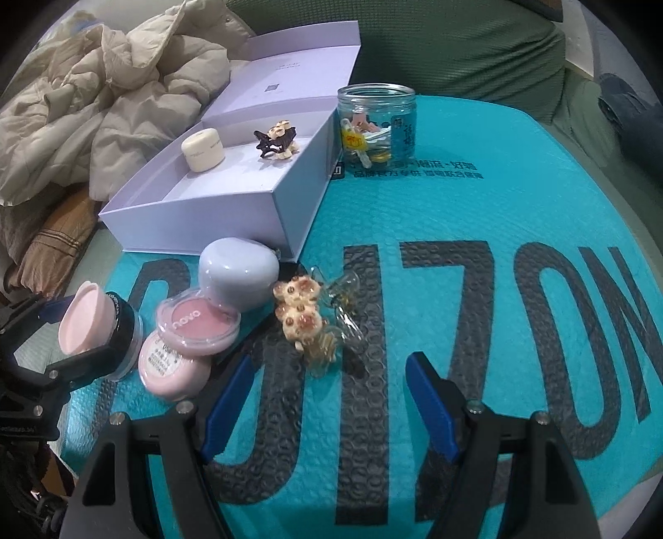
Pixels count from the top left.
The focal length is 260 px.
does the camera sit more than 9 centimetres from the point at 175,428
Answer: Nope
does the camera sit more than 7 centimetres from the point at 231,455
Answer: Yep
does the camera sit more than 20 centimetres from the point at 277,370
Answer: Nope
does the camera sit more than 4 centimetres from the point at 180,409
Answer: Yep
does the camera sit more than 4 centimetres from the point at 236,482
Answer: Yep
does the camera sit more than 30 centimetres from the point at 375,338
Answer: Nope
